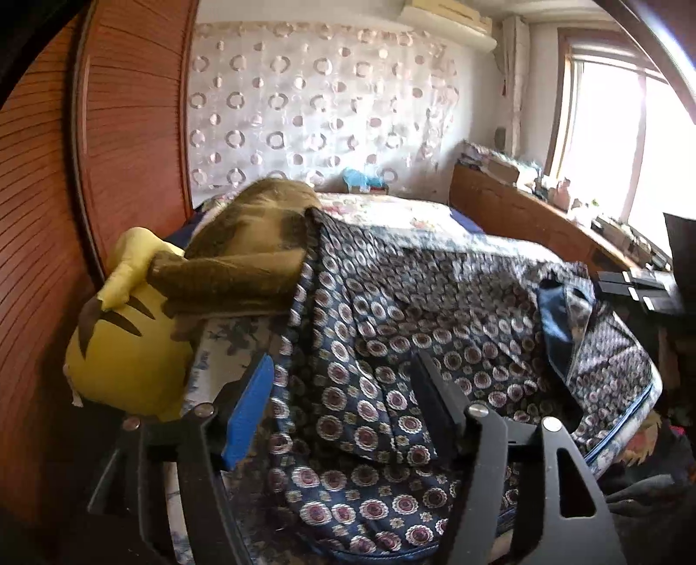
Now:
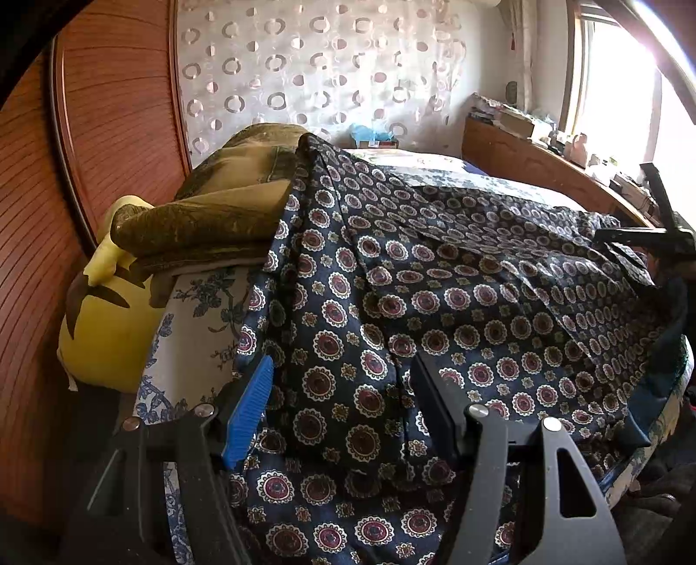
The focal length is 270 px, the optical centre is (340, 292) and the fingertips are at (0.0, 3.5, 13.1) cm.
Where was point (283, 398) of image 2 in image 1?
[307, 417]
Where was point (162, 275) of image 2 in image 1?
[191, 316]
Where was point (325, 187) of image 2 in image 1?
[329, 254]
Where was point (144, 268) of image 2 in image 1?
[176, 309]
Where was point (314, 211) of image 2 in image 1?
[322, 274]
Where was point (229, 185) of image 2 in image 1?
[254, 246]
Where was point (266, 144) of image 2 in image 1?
[279, 205]
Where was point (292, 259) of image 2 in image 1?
[308, 315]
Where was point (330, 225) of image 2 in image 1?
[335, 286]
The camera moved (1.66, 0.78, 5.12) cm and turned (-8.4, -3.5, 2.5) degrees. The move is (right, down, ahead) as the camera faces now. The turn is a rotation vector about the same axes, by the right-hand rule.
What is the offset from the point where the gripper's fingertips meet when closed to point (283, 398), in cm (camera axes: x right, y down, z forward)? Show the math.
Same point in image 1: (307, 417)
Lens distortion: small
With the camera's turn undone = (307, 417) rotated by (8.4, 3.5, -2.5) degrees = (329, 372)
Disparity in x = 329 - 283 = 46 px
Pixels from centre = 329 - 340 = -11 px
Depth = (focal length * move right - pixels from centre * move ahead) / disparity = (270 * 1.66 - (-11) * 5.12) / 46 = (448.2 - (-56.32)) / 46 = 504.52 / 46 = 11.0 cm
Right of the camera ~ -2.5 cm
Down from the camera ~ 4.7 cm
Offset = (right, down, depth) - fingertips = (-2.5, 4.7, 11.0) - (0.0, 3.5, 13.1) = (-2.5, 1.2, -2.1) cm
Between the fingers? maybe
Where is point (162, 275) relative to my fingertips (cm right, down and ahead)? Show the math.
Same point in image 1: (191, 316)
Lens distortion: too large to triangulate
Estimated depth ~ 17.4 cm
Right of the camera ~ -13.7 cm
Down from the camera ~ -1.3 cm
Offset = (right, down, depth) - fingertips = (-13.7, -1.3, 17.4) - (0.0, 3.5, 13.1) = (-13.7, -4.8, 4.3) cm
Between the fingers? no
